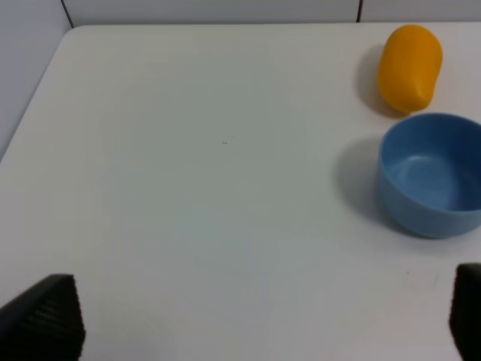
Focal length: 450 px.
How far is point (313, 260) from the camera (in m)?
0.405
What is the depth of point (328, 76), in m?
0.555
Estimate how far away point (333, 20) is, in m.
0.608
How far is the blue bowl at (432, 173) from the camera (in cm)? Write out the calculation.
True size ≈ 11.6 cm
Opposite edges: (428, 113), (428, 237)
Size in pixels = 237 - 113 = 124 px
Depth = focal length · true size / size in pixels = 450 · 11.6 / 124 = 42.1 cm
